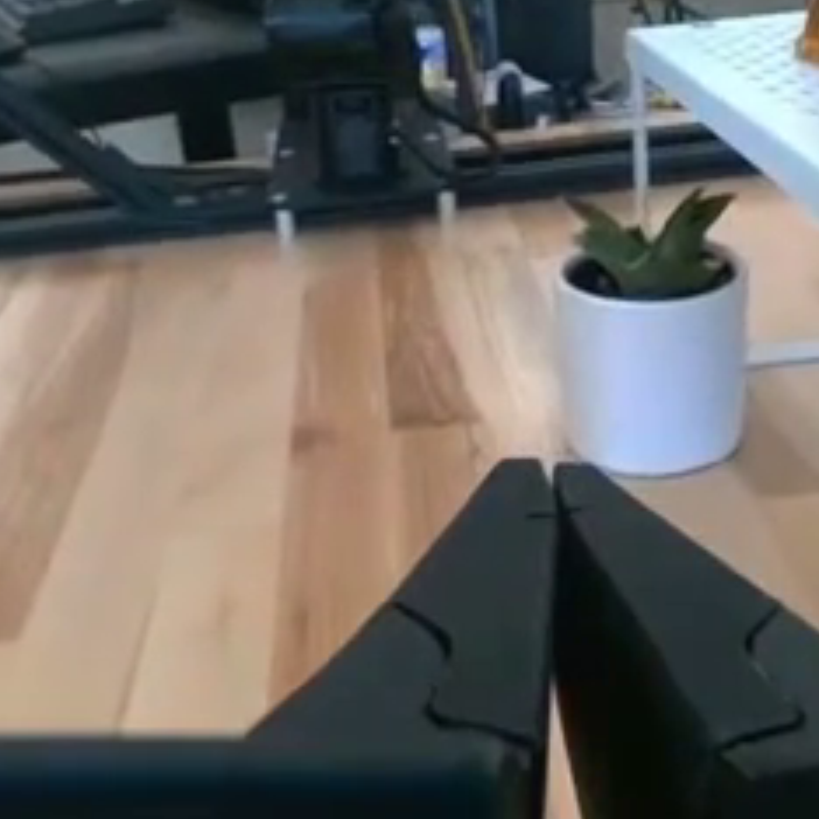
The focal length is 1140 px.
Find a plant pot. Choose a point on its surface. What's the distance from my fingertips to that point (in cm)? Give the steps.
Where the fingertips would meet: at (552, 509), depth ≈ 10.9 cm
Plant pot: at (645, 348), depth ≈ 41.8 cm
Ahead = object depth - fingertip depth = 41.8 - 10.9 = 30.9 cm
Right of the fingertips ≈ 6.4 cm
Down from the fingertips ≈ -0.6 cm
Distance = √(ahead² + right² + down²) = √(30.9² + 6.4² + (-0.6)²) = 31.6 cm
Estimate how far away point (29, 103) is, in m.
0.716
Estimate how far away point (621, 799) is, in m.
0.077
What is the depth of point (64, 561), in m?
0.420
